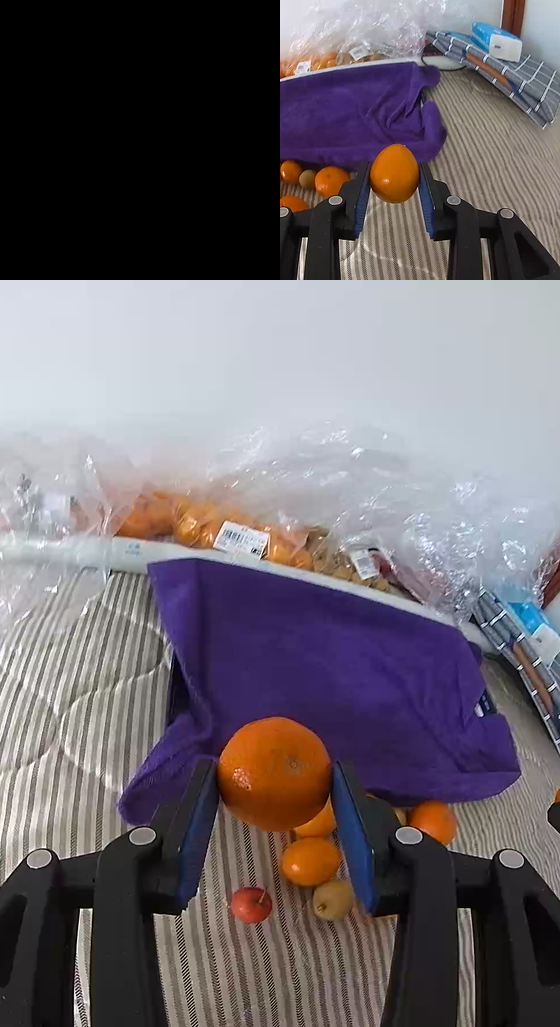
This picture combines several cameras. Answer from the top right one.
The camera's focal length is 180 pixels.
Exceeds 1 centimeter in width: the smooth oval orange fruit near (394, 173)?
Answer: yes
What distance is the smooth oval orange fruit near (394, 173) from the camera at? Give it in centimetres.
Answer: 9.8 centimeters
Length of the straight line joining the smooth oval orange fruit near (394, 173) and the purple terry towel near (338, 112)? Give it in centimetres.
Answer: 22.8 centimeters
